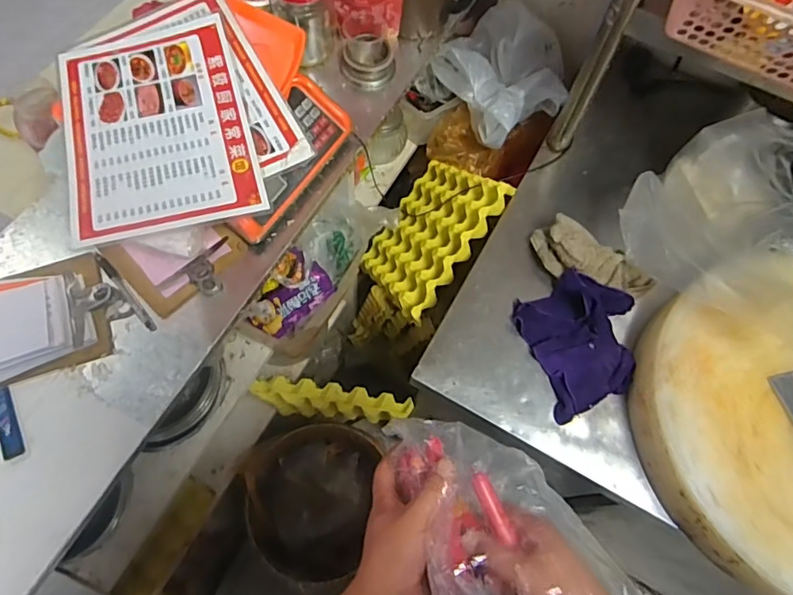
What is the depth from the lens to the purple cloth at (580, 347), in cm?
77.2
